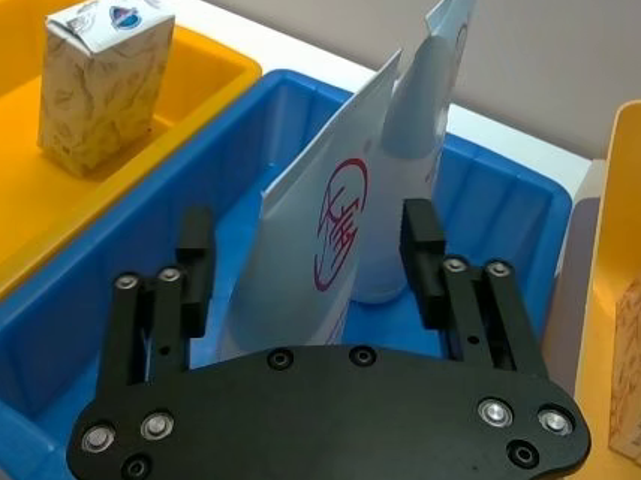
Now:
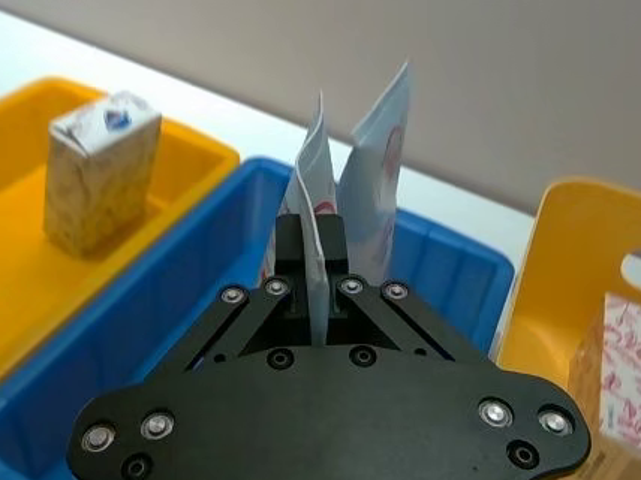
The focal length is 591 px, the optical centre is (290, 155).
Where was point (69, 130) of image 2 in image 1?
[70, 25]
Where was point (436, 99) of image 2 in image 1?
[474, 18]
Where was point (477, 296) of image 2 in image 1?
[525, 229]
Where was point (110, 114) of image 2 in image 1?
[116, 10]
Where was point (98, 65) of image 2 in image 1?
out of view
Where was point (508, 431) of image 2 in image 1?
on the gripper
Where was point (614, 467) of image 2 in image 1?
out of view
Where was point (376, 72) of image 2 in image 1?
out of view
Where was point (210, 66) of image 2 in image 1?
out of view
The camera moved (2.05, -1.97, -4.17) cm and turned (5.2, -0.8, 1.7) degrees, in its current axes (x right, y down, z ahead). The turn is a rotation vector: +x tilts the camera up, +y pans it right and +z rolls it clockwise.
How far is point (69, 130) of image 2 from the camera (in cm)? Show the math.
Match in image 1: (70, 25)
Lens distortion: small
Without the rotation = (70, 25) rotated by (-5.2, 0.8, -1.7) degrees = (80, 87)
Parallax in y = 87 - 130 = -43 px
Pixels from centre = 87 - 155 = -68 px
Depth = (focal length * move down - pixels from centre * move ahead) / parallax = (591 * (-1.97) - (-68) * (-4.17)) / (-43) = (-1164.27 - 283.56) / (-43) = -1447.83 / (-43) = 33.7 cm
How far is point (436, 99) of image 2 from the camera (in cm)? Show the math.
Match in image 1: (474, 18)
Lens distortion: small
Without the rotation = (474, 18) rotated by (-5.2, 0.8, -1.7) degrees = (477, 68)
Parallax in x = 477 - 436 = 41 px
Pixels from centre = 477 - 290 = 187 px
Depth = (focal length * move right - pixels from centre * move ahead) / parallax = (591 * 2.05 - 187 * (-4.17)) / 41 = (1211.55 - (-779.79)) / 41 = 1991.34 / 41 = 48.6 cm
